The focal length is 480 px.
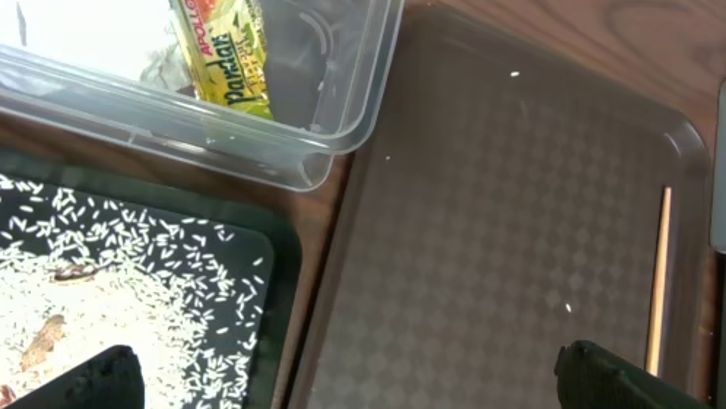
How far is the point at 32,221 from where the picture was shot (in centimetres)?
25.6

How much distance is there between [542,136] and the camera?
0.371m

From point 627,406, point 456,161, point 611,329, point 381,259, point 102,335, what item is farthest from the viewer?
point 611,329

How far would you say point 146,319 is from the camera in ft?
0.880

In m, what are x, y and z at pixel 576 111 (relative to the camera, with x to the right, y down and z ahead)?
(0.170, -0.074, 0.384)

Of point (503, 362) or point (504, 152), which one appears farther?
point (504, 152)

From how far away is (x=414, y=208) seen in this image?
0.330m

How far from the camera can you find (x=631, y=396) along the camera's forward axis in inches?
2.94

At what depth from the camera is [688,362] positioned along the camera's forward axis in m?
0.383

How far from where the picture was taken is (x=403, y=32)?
342 mm

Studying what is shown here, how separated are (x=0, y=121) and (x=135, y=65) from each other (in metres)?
0.080

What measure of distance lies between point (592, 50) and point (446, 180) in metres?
0.184

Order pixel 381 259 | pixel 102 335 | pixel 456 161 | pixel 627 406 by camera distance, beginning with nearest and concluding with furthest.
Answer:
pixel 627 406 → pixel 102 335 → pixel 381 259 → pixel 456 161

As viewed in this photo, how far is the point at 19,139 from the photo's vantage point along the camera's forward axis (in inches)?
10.22

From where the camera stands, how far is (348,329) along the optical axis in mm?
305

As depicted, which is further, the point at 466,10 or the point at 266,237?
the point at 466,10

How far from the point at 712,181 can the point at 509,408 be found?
10.70 inches

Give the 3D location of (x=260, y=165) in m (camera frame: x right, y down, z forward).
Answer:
(-0.065, -0.024, 0.297)

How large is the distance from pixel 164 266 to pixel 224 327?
1.99 inches

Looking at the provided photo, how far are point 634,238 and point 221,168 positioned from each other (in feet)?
1.060

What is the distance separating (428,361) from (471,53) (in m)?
0.226

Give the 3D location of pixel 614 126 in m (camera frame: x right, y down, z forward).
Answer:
(0.206, -0.064, 0.394)

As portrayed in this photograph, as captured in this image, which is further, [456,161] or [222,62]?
[456,161]
